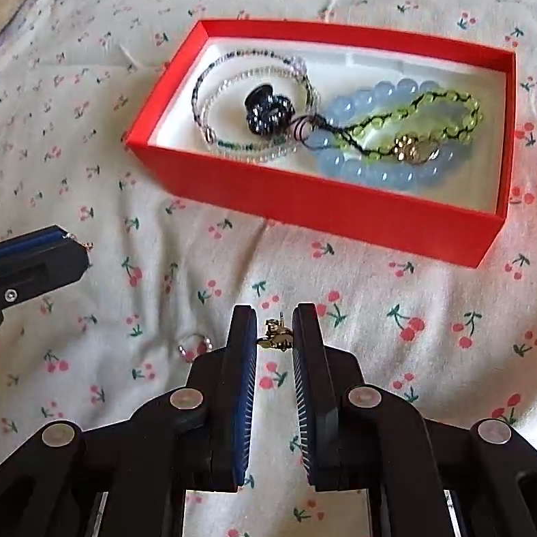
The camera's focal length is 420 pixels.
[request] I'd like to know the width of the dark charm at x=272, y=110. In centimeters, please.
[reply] Around 2.5 cm.
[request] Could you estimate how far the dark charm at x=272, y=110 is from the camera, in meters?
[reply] Around 0.197 m.
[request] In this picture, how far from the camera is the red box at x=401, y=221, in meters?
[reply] Around 0.170 m.
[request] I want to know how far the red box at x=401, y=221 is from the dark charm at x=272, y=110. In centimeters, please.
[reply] Around 8.0 cm.
